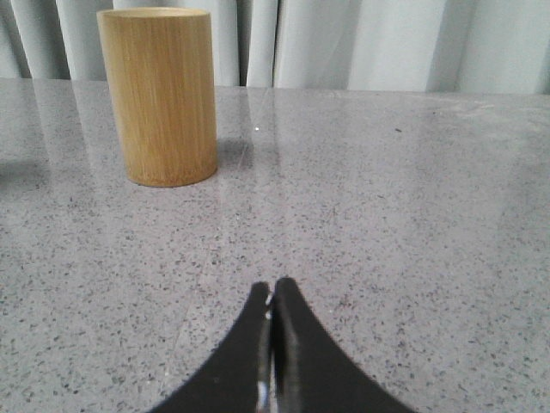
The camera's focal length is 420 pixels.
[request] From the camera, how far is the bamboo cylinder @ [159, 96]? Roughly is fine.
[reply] 309 mm
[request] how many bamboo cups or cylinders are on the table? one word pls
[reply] One
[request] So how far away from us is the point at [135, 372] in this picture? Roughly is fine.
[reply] 187 mm
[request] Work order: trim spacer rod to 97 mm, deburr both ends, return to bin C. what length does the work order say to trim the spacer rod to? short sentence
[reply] The spacer rod should be trimmed to 97 mm.
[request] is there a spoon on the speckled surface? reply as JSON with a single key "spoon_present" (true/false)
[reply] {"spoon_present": false}
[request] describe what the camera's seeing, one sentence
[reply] A tan, wood-like cylinder stands on a speckled grey surface in front of a pale, vertically ridged backdrop, with dark gripper tips at the bottom of the frame.
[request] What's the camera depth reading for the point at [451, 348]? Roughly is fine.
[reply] 201 mm
